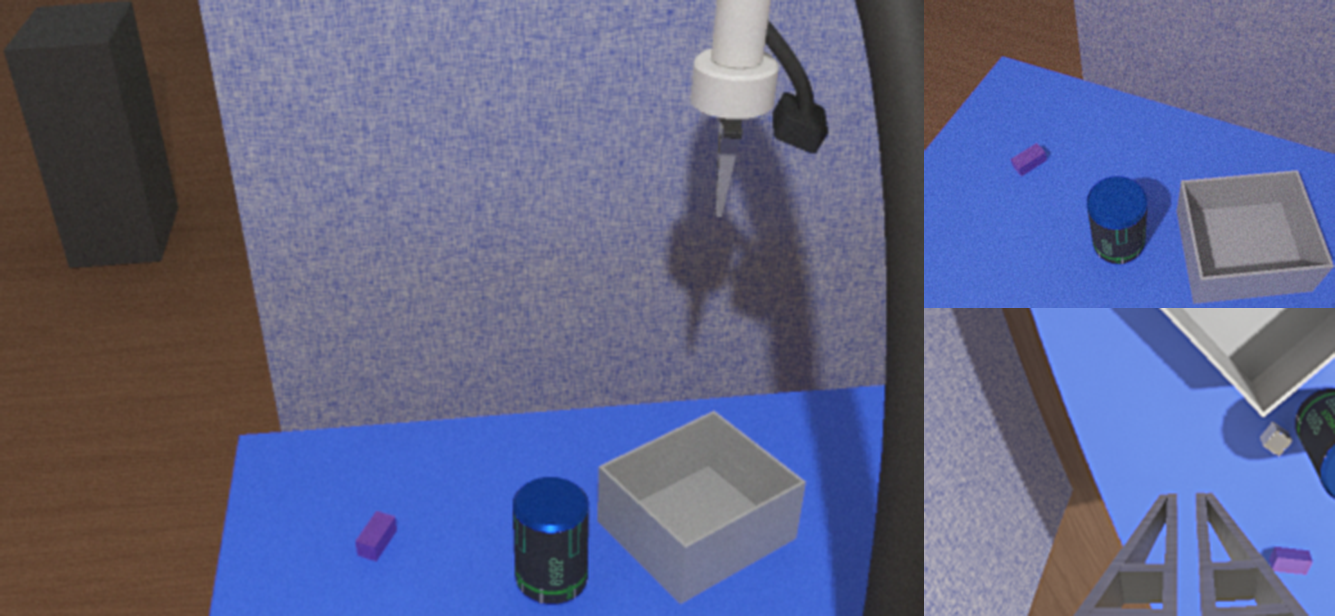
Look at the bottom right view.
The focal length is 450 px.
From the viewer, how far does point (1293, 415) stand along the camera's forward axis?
448 millimetres

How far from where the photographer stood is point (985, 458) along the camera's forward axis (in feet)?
2.81

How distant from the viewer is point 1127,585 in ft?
0.24

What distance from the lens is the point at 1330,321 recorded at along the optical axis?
37.8 cm

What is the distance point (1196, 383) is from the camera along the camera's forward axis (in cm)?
44.3

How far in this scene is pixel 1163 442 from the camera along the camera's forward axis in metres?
0.48

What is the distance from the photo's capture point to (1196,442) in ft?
1.56

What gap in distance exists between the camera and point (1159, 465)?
49.4 centimetres
